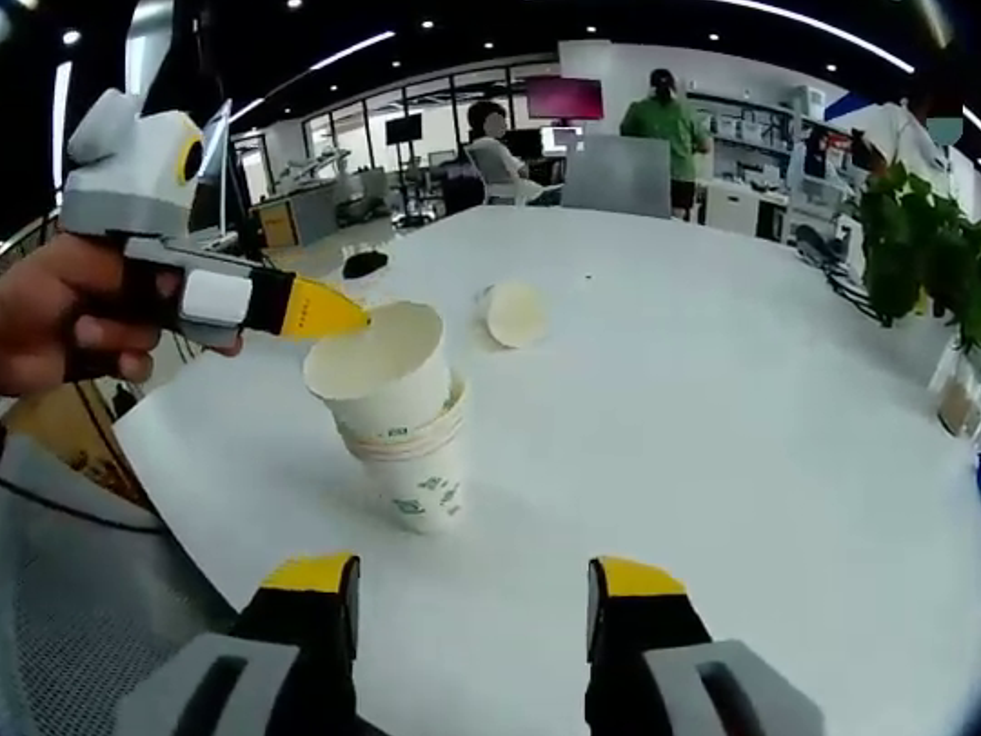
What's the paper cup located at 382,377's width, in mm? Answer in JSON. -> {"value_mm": 58}
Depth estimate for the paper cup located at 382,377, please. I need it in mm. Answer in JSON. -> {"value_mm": 163}
